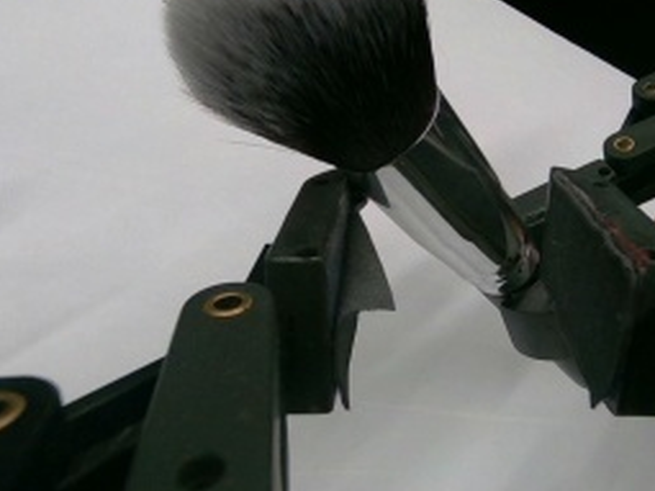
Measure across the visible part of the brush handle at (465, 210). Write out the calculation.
Physical size ≈ 1.9 cm
Edges: (429, 250), (496, 178)
Size in pixels = √((496 − 429)² + (250 − 178)²) = 98 px
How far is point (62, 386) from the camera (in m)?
0.179
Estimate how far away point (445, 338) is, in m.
0.234
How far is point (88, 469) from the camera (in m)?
0.059
